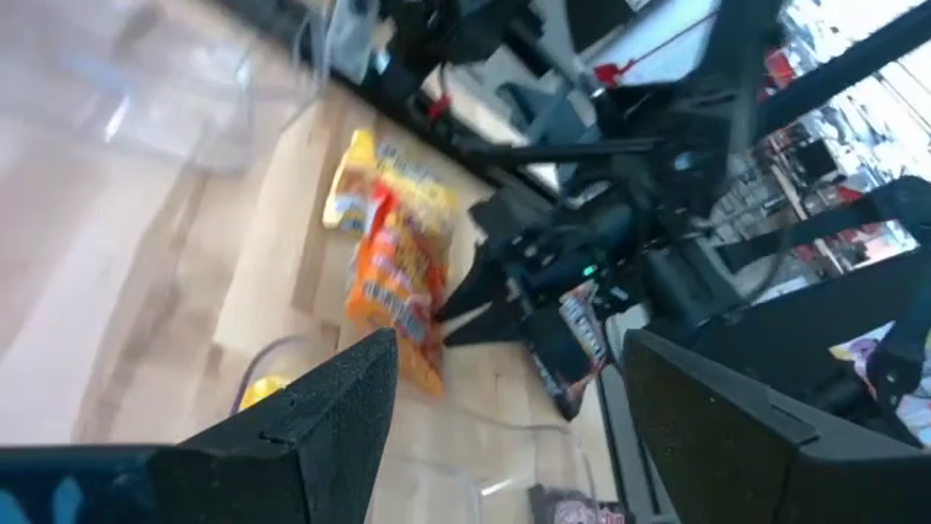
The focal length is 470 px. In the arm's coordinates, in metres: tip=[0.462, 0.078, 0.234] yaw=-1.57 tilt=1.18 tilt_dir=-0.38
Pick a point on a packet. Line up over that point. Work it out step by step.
Packet: at (399, 283)
Where the gripper would land: (188, 516)
Offset right in the picture ≈ 0.085 m
Offset up in the picture ≈ 0.173 m
Picture right, in the arm's axes = (cos(yaw), sin(yaw)) = (cos(-1.57), sin(-1.57)) = (0.001, -1.000)
Picture up, in the arm's axes = (-sin(yaw), cos(yaw)) = (1.000, 0.001)
Move = offset right * picture right + offset up * picture up = 0.085 * (0.001, -1.000) + 0.173 * (1.000, 0.001) = (0.173, -0.085) m
Target = tip + move = (0.462, 0.078) + (0.173, -0.085) = (0.635, -0.007) m
Distance to move = sqrt(0.173^2 + (-0.085)^2) = 0.193 m
Lined up before moving (within 0.02 m)? 0.193 >= 0.02, so no
